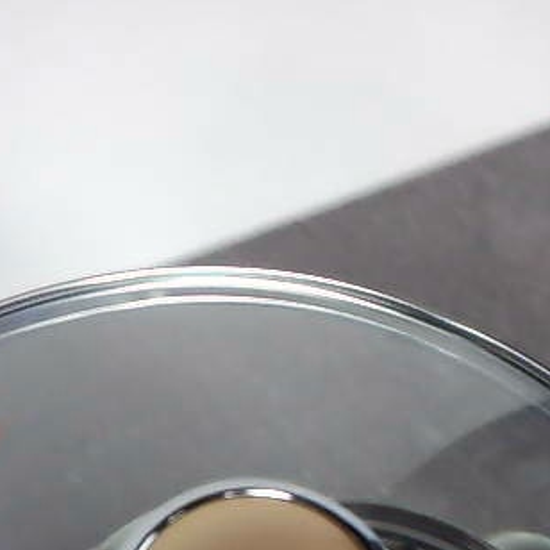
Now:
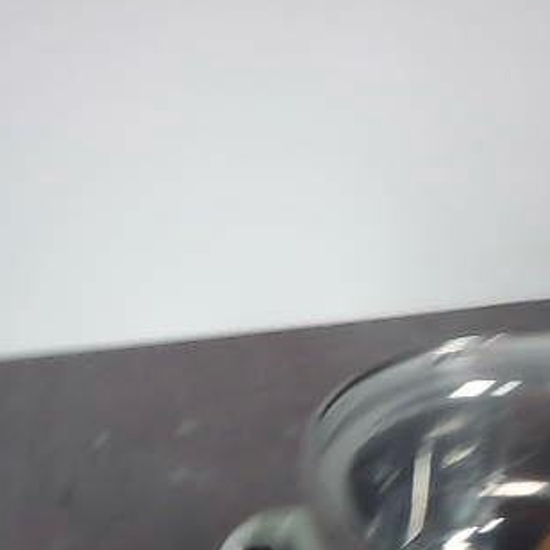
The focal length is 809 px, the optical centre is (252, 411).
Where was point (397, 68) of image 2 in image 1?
[105, 54]
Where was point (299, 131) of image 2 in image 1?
[17, 140]
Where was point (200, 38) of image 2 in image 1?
out of view
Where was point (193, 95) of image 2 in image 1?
out of view
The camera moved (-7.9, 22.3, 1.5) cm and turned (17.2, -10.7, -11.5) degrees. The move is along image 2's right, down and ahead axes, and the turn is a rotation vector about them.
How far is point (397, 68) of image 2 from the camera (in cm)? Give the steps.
Same point in image 1: (105, 54)
Lens distortion: small
Without the rotation = (105, 54) rotated by (-17.2, 10.7, 11.5) degrees = (308, 313)
Parallax in y = 313 - 68 = 245 px
Pixels from centre = 313 - 411 = -98 px
Depth = (focal length * move down - pixels from centre * move ahead) / parallax = (809 * 22.3 - (-98) * 1.5) / 245 = (18040.7 - (-147)) / 245 = 18187.7 / 245 = 74.2 cm
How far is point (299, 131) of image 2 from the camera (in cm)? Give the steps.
Same point in image 1: (17, 140)
Lens distortion: small
Without the rotation = (17, 140) rotated by (-17.2, 10.7, 11.5) degrees = (213, 373)
Parallax in y = 373 - 131 = 242 px
Pixels from centre = 373 - 411 = -38 px
Depth = (focal length * move down - pixels from centre * move ahead) / parallax = (809 * 22.3 - (-38) * 1.5) / 242 = (18040.7 - (-57)) / 242 = 18097.7 / 242 = 74.8 cm
